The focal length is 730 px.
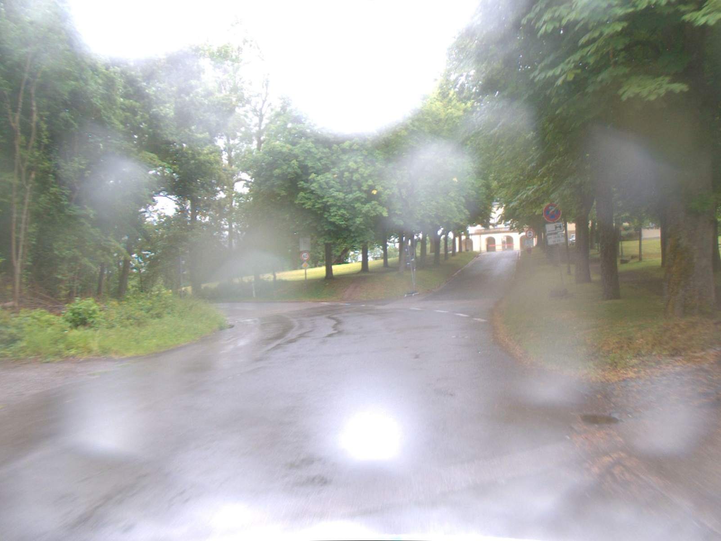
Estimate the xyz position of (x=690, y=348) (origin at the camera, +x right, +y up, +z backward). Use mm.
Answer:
(4685, -1051, -10293)

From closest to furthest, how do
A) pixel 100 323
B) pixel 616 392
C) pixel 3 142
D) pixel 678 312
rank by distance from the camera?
1. pixel 616 392
2. pixel 678 312
3. pixel 100 323
4. pixel 3 142

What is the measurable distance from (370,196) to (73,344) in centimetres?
3290

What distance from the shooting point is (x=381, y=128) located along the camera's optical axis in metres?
47.6

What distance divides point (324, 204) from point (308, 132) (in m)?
5.24

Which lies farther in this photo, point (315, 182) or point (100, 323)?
point (315, 182)

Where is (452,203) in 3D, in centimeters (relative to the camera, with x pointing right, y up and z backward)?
(694, 485, -5503)

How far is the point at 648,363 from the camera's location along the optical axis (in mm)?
10220

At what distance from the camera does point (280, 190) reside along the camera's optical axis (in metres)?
45.5

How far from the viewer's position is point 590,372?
1046 cm

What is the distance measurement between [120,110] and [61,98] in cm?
239

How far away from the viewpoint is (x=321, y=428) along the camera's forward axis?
7533 mm

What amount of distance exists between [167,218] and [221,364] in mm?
51233

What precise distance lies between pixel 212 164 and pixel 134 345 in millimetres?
17253

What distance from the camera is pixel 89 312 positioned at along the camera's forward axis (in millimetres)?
21629

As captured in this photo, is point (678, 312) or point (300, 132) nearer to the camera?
point (678, 312)

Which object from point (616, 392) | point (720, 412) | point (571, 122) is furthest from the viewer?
point (571, 122)

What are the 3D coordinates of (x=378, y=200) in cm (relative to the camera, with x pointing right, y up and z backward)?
(128, 468, -5119)

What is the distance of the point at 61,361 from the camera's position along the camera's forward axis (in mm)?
16272

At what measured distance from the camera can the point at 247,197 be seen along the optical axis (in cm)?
5065

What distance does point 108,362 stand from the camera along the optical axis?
53.3ft

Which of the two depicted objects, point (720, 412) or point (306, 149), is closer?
point (720, 412)

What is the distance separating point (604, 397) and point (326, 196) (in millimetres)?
37005
